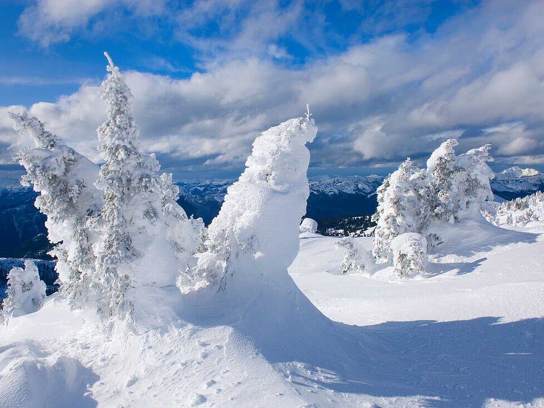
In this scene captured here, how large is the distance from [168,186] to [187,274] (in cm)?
512

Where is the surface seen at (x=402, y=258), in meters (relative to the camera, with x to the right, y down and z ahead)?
(11.40, 4.74, 27.11)

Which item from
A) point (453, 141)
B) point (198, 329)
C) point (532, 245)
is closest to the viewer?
point (198, 329)

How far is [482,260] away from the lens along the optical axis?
25.7m

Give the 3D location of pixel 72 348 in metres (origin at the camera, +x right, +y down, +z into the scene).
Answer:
(-7.51, 5.44, 11.22)

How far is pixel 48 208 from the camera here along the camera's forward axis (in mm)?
11376

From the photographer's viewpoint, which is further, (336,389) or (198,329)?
(198,329)

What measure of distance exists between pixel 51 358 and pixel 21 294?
27478 mm

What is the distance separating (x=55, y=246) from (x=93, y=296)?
8.05 feet

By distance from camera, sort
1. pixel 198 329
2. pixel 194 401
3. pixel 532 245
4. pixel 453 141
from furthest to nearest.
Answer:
pixel 453 141, pixel 532 245, pixel 198 329, pixel 194 401

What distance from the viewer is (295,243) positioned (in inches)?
549

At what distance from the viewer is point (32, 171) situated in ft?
35.2

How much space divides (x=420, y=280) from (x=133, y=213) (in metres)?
23.9

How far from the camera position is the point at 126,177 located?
11.1 meters

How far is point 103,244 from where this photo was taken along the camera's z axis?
10.6 meters

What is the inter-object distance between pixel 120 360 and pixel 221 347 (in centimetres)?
359

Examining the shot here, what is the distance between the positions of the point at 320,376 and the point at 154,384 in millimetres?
4935

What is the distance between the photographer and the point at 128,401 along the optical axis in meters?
8.48

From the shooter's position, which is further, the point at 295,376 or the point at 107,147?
the point at 107,147

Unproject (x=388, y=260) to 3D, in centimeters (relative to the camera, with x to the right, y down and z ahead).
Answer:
(1168, 574, 3117)

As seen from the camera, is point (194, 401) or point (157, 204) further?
point (157, 204)

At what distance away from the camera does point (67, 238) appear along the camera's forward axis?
12.1 meters

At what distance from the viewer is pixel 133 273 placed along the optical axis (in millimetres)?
11328
